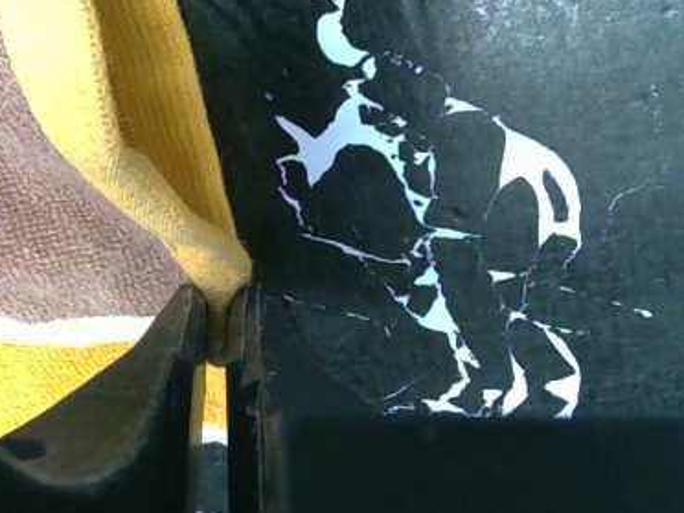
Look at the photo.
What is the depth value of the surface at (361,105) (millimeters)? 139 mm
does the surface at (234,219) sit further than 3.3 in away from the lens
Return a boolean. true
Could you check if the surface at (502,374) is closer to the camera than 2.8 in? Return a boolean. false
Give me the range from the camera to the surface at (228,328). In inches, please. 5.9 in
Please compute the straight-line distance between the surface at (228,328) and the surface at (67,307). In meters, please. 0.037 m
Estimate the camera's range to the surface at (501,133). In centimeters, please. 14.1 cm
